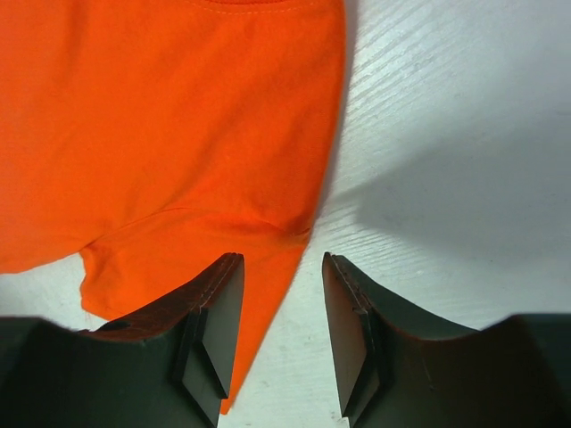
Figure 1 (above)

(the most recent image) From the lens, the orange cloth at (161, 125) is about 19.3 cm away.
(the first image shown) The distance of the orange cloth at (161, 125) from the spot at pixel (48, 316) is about 29.6 cm.
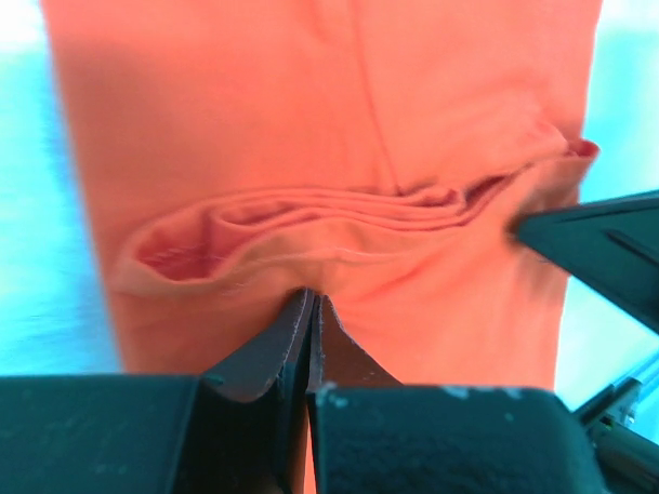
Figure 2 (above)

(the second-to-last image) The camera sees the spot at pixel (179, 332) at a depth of 6.8 cm.
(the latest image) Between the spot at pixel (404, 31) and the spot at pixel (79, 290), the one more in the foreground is the spot at pixel (79, 290).
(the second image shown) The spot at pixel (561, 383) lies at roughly 32.8 cm from the camera.
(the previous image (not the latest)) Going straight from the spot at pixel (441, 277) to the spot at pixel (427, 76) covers 8.5 cm.
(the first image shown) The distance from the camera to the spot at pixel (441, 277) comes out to 15.5 cm.
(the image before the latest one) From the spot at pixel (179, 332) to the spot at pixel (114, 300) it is 24.6 cm.
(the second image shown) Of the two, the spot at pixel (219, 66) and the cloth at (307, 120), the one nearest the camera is the spot at pixel (219, 66).
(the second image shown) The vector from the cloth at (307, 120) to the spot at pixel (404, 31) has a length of 4.7 cm.
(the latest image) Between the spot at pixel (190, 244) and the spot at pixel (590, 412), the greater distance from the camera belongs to the spot at pixel (590, 412).
